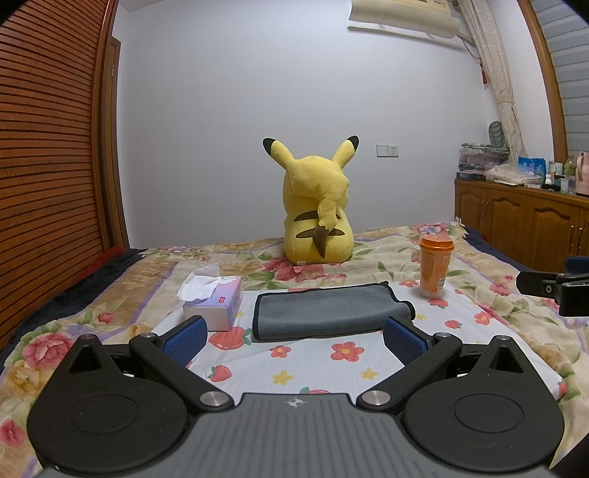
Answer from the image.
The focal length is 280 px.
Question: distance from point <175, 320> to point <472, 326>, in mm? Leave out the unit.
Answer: 601

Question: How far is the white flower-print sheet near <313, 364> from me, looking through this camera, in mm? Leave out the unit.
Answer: 393

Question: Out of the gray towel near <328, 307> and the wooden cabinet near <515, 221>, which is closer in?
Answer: gray towel

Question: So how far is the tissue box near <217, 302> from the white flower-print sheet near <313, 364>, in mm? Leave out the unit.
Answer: 212

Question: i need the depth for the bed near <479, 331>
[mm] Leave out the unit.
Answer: 418

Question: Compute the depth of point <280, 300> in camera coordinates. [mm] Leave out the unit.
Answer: 598

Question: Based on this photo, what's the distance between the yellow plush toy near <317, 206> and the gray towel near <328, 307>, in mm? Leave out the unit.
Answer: 403

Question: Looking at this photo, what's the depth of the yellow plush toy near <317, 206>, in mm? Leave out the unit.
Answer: 856

